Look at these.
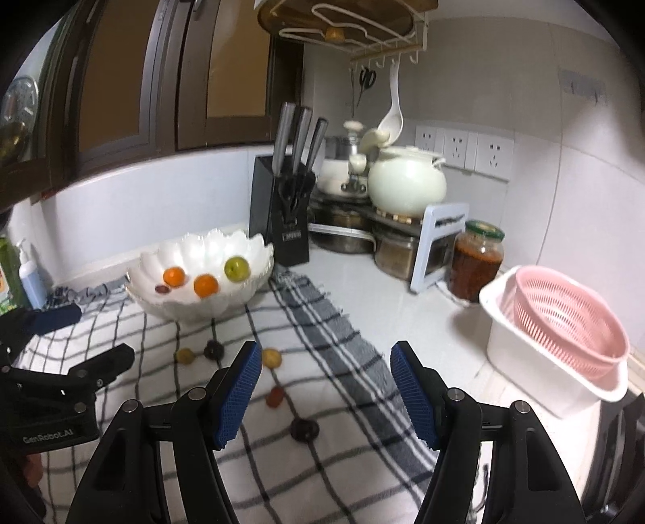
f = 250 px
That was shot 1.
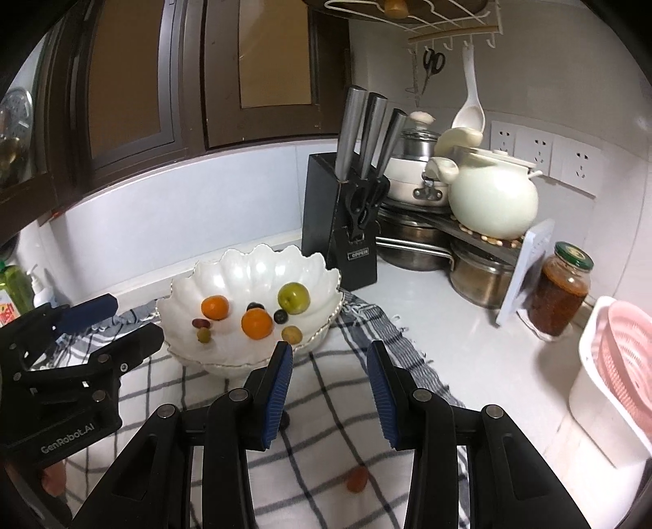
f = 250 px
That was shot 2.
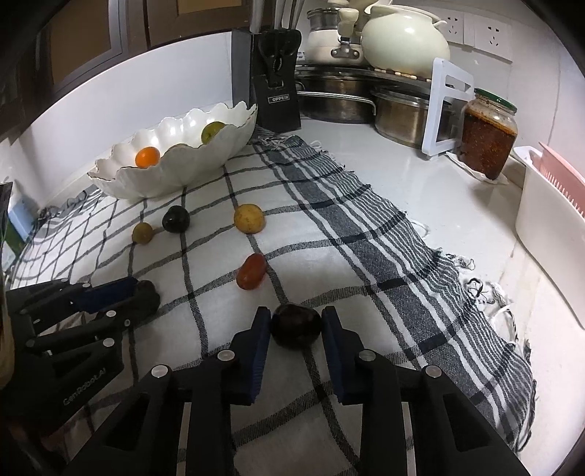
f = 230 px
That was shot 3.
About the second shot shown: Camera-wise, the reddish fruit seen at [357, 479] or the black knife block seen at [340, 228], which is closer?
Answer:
Comparing the reddish fruit seen at [357, 479] and the black knife block seen at [340, 228], the smaller distance from the camera belongs to the reddish fruit.
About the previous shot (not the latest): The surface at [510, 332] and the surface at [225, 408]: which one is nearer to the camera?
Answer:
Of the surface at [510, 332] and the surface at [225, 408], the one in front from the camera's view is the surface at [225, 408].
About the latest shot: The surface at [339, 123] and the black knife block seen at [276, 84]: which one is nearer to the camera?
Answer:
In the depth comparison of the surface at [339, 123] and the black knife block seen at [276, 84], the closer one is the black knife block seen at [276, 84].
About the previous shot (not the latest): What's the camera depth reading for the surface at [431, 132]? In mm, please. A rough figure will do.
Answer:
Seen from the camera, the surface at [431, 132] lies at a depth of 393mm.
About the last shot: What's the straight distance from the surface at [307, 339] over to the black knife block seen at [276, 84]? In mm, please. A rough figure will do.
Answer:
The direct distance between the surface at [307, 339] and the black knife block seen at [276, 84] works out to 397mm.
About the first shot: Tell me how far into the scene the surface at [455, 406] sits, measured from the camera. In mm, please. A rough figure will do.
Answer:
From where the picture was taken, the surface at [455, 406] is about 66mm away.
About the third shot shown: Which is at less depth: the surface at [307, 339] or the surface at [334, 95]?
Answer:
The nearer to the camera, of the surface at [307, 339] and the surface at [334, 95], is the surface at [307, 339].
